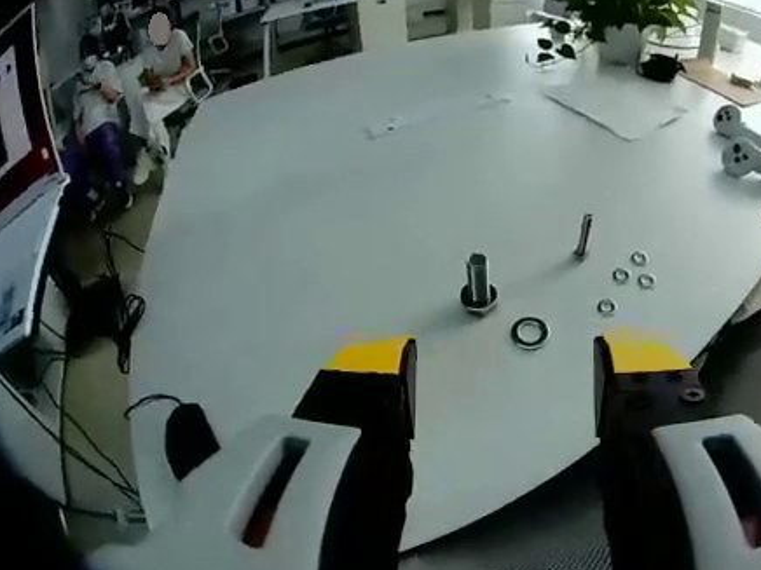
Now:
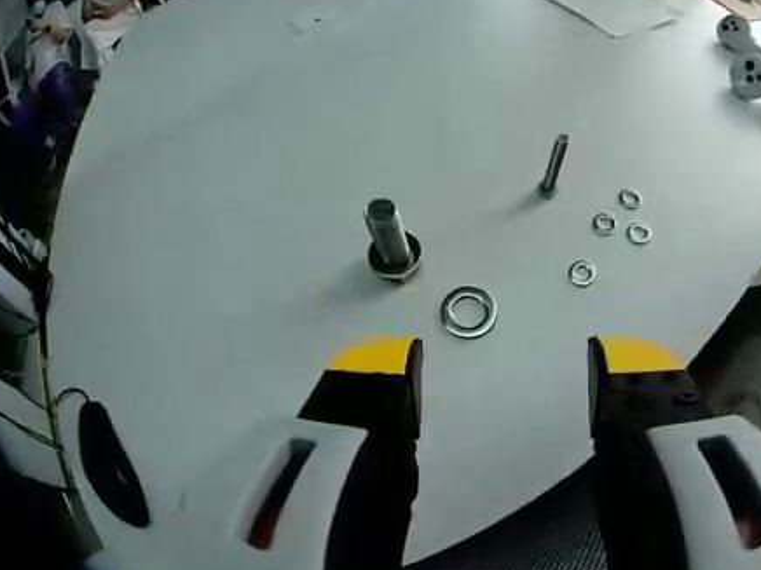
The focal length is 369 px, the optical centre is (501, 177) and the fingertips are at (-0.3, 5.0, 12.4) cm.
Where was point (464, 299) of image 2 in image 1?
[527, 325]
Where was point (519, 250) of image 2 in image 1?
[562, 293]
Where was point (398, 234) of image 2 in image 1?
[485, 279]
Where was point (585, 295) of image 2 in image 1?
[610, 322]
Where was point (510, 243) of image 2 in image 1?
[556, 289]
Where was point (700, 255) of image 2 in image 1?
[694, 293]
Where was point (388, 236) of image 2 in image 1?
[480, 279]
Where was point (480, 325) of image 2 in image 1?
[539, 341]
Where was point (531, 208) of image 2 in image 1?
[569, 266]
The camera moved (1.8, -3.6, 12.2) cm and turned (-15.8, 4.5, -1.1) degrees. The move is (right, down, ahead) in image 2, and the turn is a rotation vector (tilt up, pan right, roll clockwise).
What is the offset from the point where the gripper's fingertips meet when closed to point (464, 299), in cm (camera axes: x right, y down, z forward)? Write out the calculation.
In image 1: (527, 325)
Lens distortion: too large to triangulate
Depth by eye ≈ 23.5 cm
Right of the camera ≈ -2.4 cm
Down from the camera ≈ 8.1 cm
From the fingertips = (right, down, depth) − fingertips = (-2.4, 8.1, 23.5) − (-0.3, 5.0, 12.4) = (-2.1, 3.1, 11.1) cm
Between the fingers? no
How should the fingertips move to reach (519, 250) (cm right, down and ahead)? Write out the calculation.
In image 1: (562, 293)
Lens distortion: too large to triangulate
Depth by eye ≈ 26.2 cm
Right of the camera = (x − centre x) × depth / focal length = (519 − 501) × 26.2 / 369 = 1.3 cm
Down from the camera = (y − centre y) × depth / focal length = (250 − 177) × 26.2 / 369 = 5.2 cm
From the fingertips = (right, down, depth) − fingertips = (1.3, 5.2, 26.2) − (-0.3, 5.0, 12.4) = (1.6, 0.2, 13.8) cm
Between the fingers? no
